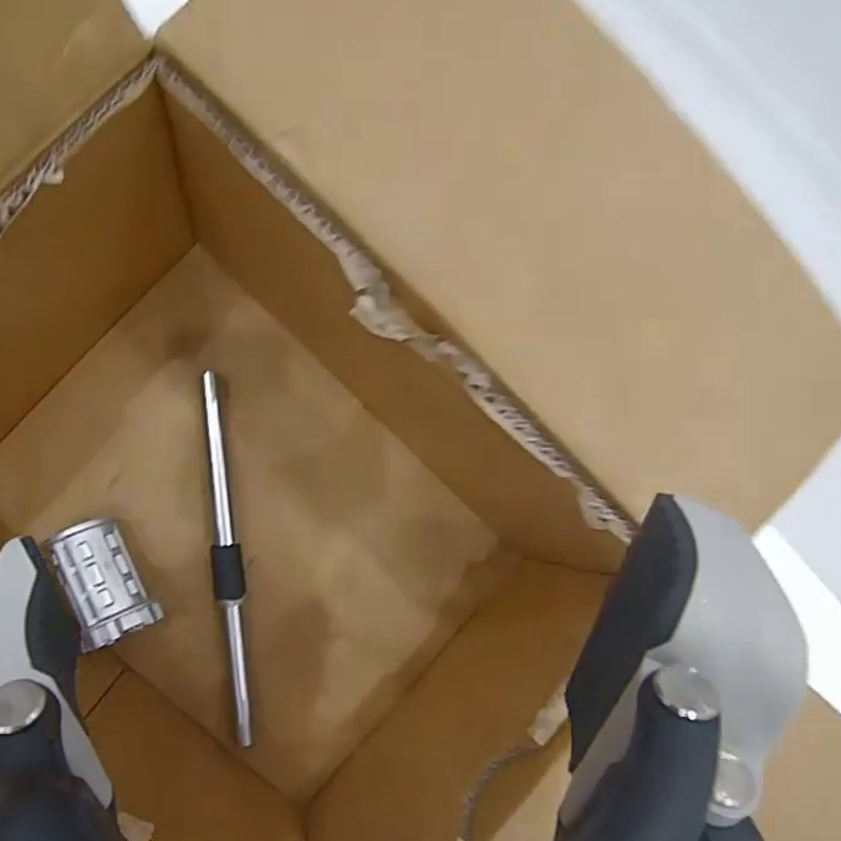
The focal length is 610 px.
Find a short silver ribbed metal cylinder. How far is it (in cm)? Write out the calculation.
Location: (100, 585)
Edges: (83, 522), (124, 635)
Span in pixels = sqrt((124 - 83)**2 + (635 - 522)**2) = 120 px
True span ~ 6.3 cm
Depth = focal length * true span / span in pixels = 610 * 6.3 / 120 = 32.0 cm
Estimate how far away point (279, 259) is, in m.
0.286
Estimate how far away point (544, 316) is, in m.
0.237
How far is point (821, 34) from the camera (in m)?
1.160
